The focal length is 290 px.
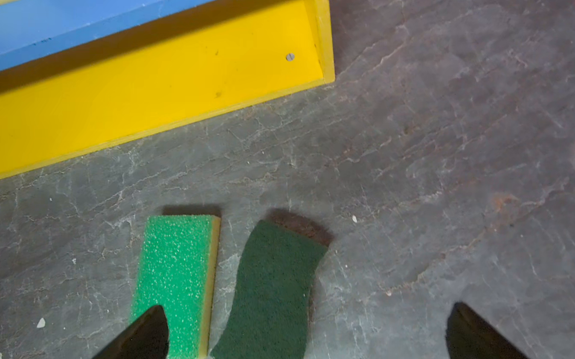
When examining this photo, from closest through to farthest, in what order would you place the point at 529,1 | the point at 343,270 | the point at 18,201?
the point at 343,270, the point at 529,1, the point at 18,201

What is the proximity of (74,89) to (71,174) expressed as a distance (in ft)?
0.331

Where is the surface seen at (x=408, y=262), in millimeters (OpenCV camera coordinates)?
(106, 67, 250)

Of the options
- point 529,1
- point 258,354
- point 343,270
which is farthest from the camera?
point 529,1

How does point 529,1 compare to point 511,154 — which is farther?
point 529,1

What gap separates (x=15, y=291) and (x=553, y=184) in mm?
535

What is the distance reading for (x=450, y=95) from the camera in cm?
27.8

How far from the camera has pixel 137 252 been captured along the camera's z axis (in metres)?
0.308

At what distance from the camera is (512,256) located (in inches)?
9.22

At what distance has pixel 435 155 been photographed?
0.876 feet

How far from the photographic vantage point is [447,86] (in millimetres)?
281

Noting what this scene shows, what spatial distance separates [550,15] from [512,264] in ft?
0.807

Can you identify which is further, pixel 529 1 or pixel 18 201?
pixel 18 201

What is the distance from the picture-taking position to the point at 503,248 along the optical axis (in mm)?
237

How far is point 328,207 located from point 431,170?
0.102 metres

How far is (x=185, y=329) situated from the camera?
0.257 m

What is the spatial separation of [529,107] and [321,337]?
0.912 ft

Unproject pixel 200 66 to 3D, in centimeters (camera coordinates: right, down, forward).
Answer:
(-10.1, -12.5, 33.7)

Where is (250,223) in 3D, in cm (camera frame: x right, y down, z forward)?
(-3.5, 3.9, 29.0)

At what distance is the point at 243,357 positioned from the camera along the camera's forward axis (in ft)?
0.778

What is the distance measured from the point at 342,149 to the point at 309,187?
0.049 meters

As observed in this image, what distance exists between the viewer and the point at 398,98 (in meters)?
0.289

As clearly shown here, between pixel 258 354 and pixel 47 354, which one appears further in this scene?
pixel 47 354
